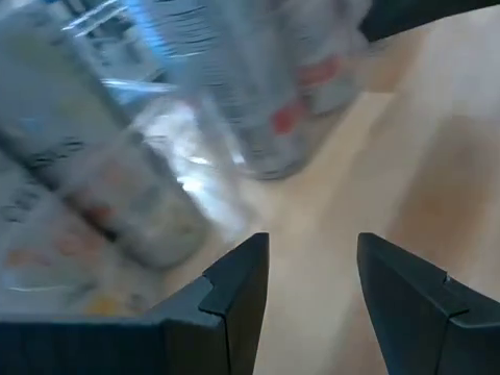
### Estimate the vertical offset, in the gripper's frame, from the end-effector axis to the white can near <311, 24>. Give it in metres. A rough figure will do.
0.08 up

### How far ahead of your fingertips is the white can near <311, 24>, counting only the way the gripper faces in metres? A rough figure will do. Digits only.
0.16

